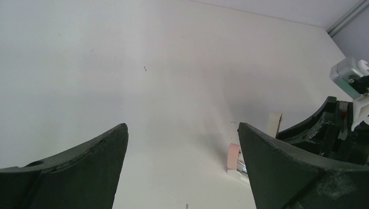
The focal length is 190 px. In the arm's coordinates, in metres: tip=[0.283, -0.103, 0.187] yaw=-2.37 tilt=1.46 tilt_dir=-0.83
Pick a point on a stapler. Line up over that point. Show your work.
Stapler: at (233, 156)
Spot straight below the gripper: (151, 176)
Error right in the image ≈ 0.119 m
Error up in the image ≈ 0.026 m
Image right, in the arm's axes = (cos(yaw), sin(yaw)) = (cos(-2.37), sin(-2.37)) = (-0.717, -0.697)
Image up, in the arm's axes = (-sin(yaw), cos(yaw)) = (0.697, -0.717)
Move = error right × image right + error up × image up = 0.119 × (-0.717, -0.697) + 0.026 × (0.697, -0.717) = (-0.067, -0.102) m
Goal = tip + move = (0.283, -0.103) + (-0.067, -0.102) = (0.216, -0.205) m
Distance to move = √((-0.067)² + (-0.102)²) = 0.122 m
Lined up already (within 0.02 m)? 0.122 ≥ 0.02, so no
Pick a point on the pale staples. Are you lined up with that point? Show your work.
Pale staples: at (274, 123)
Spot straight below the gripper: (151, 176)
Error right in the image ≈ 0.165 m
Error up in the image ≈ 0.064 m
Image right, in the arm's axes = (cos(yaw), sin(yaw)) = (cos(-2.37), sin(-2.37)) = (-0.717, -0.697)
Image up, in the arm's axes = (-sin(yaw), cos(yaw)) = (0.697, -0.717)
Move = error right × image right + error up × image up = 0.165 × (-0.717, -0.697) + 0.064 × (0.697, -0.717) = (-0.074, -0.161) m
Goal = tip + move = (0.283, -0.103) + (-0.074, -0.161) = (0.209, -0.264) m
Distance to move = √((-0.074)² + (-0.161)²) = 0.177 m
Lined up (within 0.02 m)? 0.177 ≥ 0.02, so no
